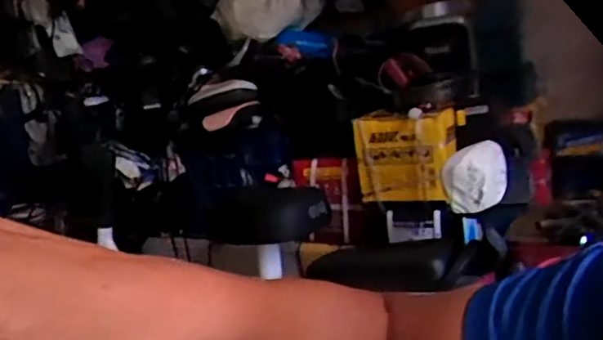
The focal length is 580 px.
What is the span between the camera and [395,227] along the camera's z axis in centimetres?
129.7

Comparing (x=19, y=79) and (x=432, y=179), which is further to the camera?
(x=19, y=79)

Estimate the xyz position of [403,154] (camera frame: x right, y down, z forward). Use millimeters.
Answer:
(223, -33, 1279)

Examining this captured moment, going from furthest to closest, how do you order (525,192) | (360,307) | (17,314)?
(525,192) → (360,307) → (17,314)

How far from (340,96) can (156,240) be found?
66.6 cm

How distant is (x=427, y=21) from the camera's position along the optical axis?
5.396 ft

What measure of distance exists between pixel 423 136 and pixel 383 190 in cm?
14.9

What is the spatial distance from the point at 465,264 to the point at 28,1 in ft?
4.635

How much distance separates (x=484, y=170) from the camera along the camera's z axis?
0.919 meters

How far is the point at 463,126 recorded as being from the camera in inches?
53.54

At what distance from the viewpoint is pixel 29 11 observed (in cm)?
168.7

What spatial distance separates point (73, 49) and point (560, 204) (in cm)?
141.1

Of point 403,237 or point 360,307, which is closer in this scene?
point 360,307

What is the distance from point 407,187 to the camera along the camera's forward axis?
1.288 meters

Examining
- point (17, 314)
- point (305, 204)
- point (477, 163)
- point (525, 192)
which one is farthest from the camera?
point (525, 192)

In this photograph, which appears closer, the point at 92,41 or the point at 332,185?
the point at 332,185

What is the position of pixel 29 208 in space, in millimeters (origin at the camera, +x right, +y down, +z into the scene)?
(-671, 94, 1439)

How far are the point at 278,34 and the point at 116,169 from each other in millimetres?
610

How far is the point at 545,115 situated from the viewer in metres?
1.737

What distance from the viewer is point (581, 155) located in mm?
1602

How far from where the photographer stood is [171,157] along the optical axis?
1572 mm

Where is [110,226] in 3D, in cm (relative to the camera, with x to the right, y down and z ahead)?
(-50.4, 15.0, 154.2)

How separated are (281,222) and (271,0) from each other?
83.9 centimetres
